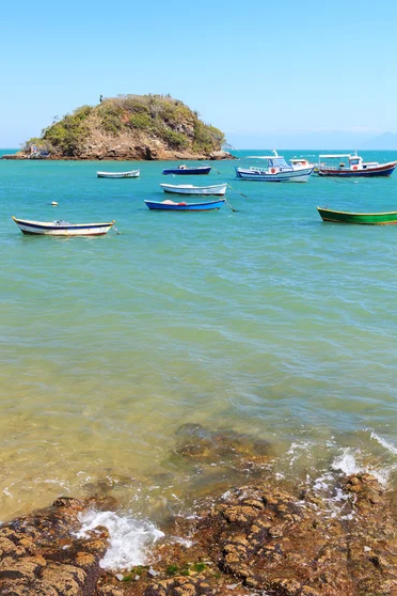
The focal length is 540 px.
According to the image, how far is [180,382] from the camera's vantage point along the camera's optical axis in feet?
36.6

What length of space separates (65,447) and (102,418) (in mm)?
1081

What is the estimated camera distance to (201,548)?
6.25 metres

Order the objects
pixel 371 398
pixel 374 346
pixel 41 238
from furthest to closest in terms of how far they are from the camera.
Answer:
pixel 41 238 > pixel 374 346 > pixel 371 398

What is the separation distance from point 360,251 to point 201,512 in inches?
844

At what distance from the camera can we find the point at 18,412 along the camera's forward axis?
382 inches

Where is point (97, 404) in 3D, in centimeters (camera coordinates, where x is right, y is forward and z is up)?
(-191, 1015, -201)

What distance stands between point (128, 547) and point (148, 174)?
7659 centimetres

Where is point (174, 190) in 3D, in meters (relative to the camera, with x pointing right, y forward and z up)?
(-2.15, 48.31, 9.62)

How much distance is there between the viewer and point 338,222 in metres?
34.2

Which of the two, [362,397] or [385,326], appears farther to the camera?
[385,326]

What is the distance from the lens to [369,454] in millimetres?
8551

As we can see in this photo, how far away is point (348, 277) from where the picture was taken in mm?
20864

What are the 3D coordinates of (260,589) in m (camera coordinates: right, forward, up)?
(0.66, 5.62, -3.06)

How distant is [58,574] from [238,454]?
3.65 m

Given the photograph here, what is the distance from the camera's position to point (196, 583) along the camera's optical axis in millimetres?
5627

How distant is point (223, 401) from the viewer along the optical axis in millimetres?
10341

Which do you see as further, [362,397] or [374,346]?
[374,346]

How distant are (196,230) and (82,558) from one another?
27.6 meters

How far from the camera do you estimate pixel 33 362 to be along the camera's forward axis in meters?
11.9

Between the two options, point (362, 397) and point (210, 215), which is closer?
point (362, 397)

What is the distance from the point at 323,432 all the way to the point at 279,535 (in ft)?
10.3

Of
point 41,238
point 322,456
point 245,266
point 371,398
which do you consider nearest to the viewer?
point 322,456
